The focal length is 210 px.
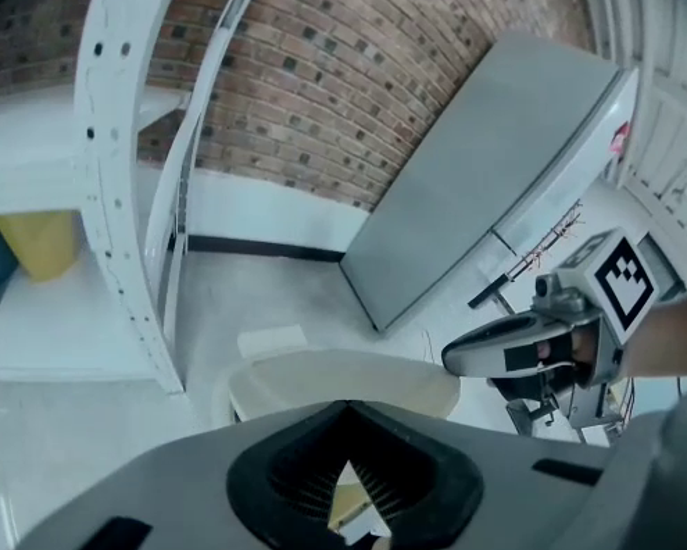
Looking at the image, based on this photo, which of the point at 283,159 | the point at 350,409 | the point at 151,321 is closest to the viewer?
the point at 350,409

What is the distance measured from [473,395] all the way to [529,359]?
1.477 metres

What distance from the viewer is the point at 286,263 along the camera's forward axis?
1.055 meters

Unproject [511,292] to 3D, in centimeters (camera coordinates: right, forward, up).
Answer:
(267.6, 282.2, -21.2)

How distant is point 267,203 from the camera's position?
86.5 cm

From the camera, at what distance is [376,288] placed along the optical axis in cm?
102.5

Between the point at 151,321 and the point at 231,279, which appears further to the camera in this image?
the point at 231,279

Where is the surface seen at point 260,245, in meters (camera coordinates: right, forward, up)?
(-0.395, 0.964, 0.148)

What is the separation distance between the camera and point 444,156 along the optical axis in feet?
2.461

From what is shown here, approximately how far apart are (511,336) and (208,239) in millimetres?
1008

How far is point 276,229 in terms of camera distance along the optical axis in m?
0.961

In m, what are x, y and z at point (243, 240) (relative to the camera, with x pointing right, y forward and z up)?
(-0.455, 0.910, 0.163)

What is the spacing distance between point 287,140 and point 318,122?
13.3 centimetres

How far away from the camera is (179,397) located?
431 mm

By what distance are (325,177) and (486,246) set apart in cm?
70.6

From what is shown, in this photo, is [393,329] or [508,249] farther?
[393,329]

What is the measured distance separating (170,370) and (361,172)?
40.31 inches

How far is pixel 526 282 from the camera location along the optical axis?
2.638 meters

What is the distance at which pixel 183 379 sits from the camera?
0.475m

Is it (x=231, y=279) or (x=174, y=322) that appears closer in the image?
(x=174, y=322)

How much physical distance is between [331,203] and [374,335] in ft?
2.234

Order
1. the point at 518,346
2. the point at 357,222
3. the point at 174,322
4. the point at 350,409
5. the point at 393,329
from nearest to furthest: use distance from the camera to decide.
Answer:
the point at 350,409 < the point at 518,346 < the point at 174,322 < the point at 393,329 < the point at 357,222

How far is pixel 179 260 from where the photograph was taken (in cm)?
62.5
